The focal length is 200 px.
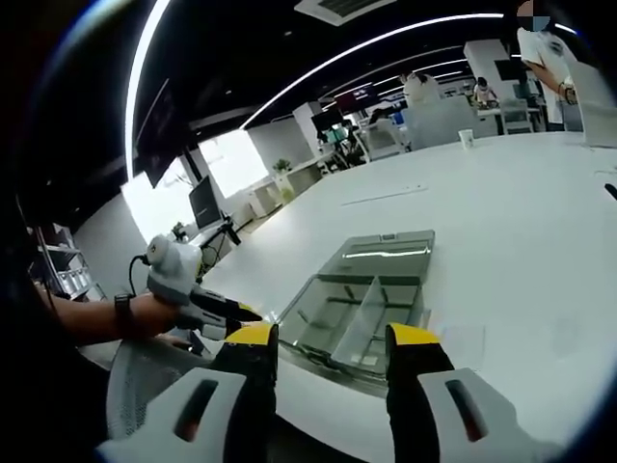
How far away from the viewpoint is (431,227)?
13.76 inches

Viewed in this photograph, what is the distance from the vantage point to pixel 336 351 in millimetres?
167

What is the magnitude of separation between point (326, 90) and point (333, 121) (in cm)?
224.5

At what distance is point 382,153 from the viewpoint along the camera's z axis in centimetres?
212.5

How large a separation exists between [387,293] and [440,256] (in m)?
0.113

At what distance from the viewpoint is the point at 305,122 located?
5613 mm

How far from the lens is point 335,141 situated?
403.2 cm

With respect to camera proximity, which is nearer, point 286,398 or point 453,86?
point 286,398

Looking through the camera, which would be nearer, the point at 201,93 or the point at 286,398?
the point at 286,398

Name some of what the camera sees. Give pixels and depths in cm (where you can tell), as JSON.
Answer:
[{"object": "flat panel", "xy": [386, 251], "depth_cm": 31.7}, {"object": "paper cup", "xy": [466, 137], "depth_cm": 62.3}, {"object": "upright wall", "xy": [371, 313], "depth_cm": 22.2}, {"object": "table", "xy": [501, 212]}, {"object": "person", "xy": [545, 53]}]

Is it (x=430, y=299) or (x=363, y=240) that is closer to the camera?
(x=430, y=299)

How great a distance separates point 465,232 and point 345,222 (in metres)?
0.320

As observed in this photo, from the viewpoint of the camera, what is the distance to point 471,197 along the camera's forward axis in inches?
14.28

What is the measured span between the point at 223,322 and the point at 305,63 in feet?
15.382

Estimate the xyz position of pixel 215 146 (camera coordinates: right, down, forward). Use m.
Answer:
(-2.828, -2.277, 4.370)

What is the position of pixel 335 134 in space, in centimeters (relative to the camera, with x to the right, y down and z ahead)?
(24.5, -211.3, 396.0)

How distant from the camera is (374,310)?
0.228m

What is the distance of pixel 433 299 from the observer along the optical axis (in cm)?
21.8
